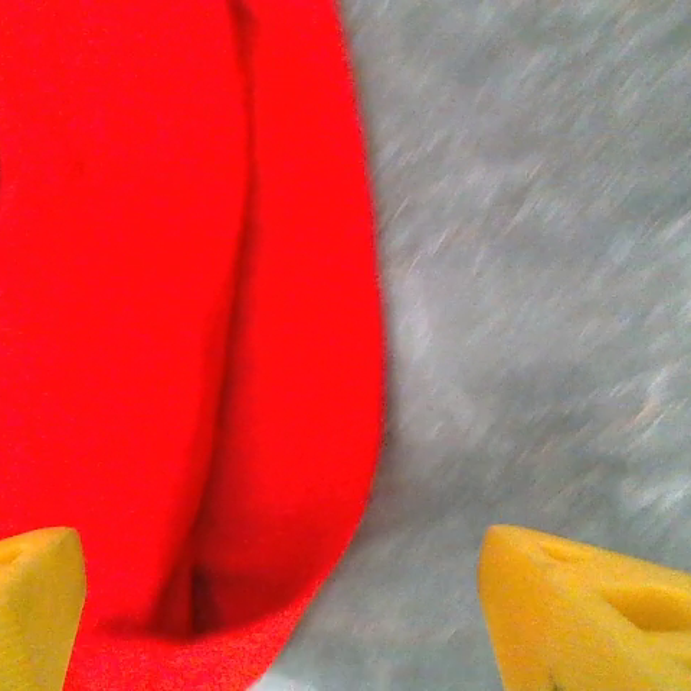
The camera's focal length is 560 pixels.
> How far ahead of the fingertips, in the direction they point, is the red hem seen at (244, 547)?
78 millimetres
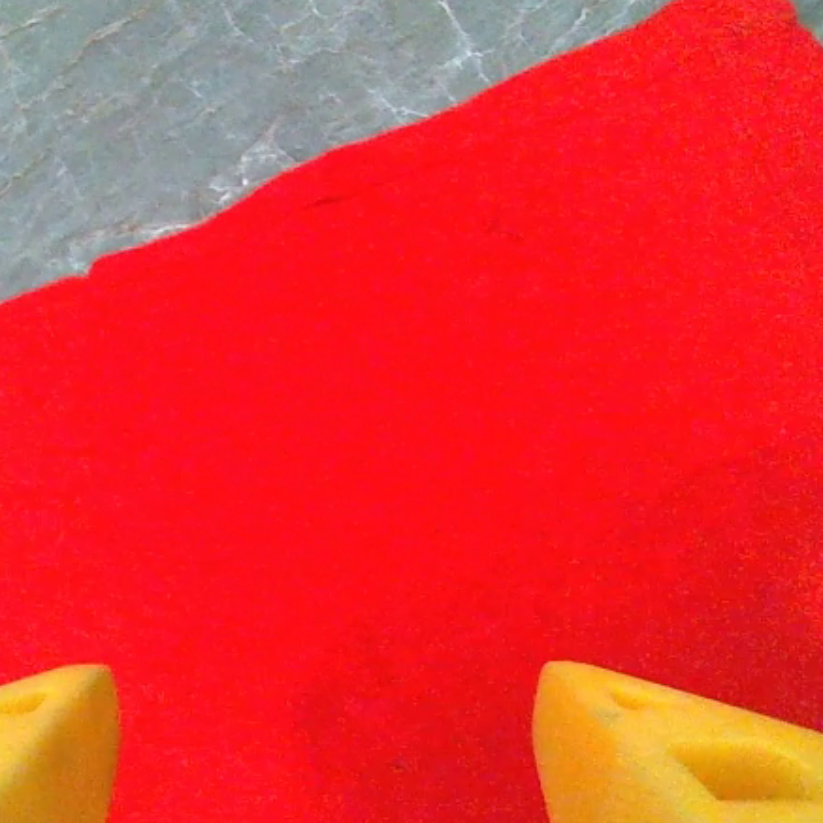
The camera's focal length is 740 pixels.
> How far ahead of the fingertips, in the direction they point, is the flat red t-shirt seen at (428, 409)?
103 millimetres
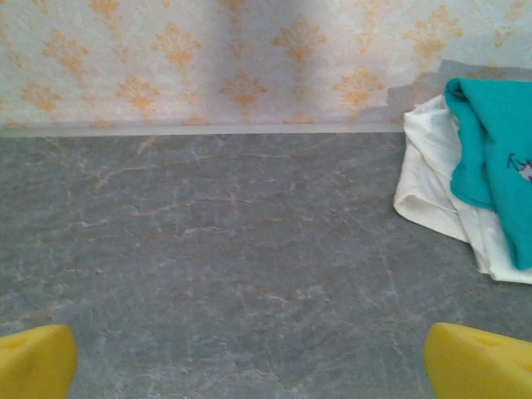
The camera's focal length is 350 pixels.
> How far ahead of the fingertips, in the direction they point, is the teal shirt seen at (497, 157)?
236 millimetres
